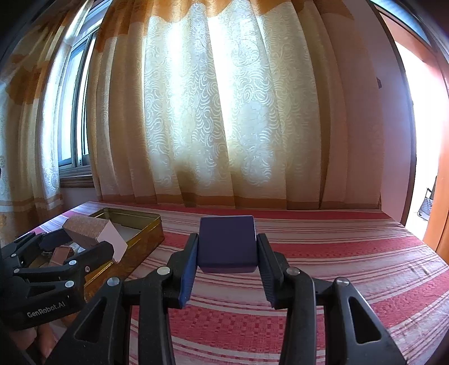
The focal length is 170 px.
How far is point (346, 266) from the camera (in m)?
0.223
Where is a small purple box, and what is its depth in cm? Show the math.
Position in the image: (226, 240)
Edges: (198, 244), (256, 244)
Apparent size = 256 − 198 = 58 px
Actual size ≈ 3.8 cm
Distance = focal length × actual size / apparent size = 170 × 3.8 / 58 = 11.1 cm
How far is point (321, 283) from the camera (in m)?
0.069
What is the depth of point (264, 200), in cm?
49.2
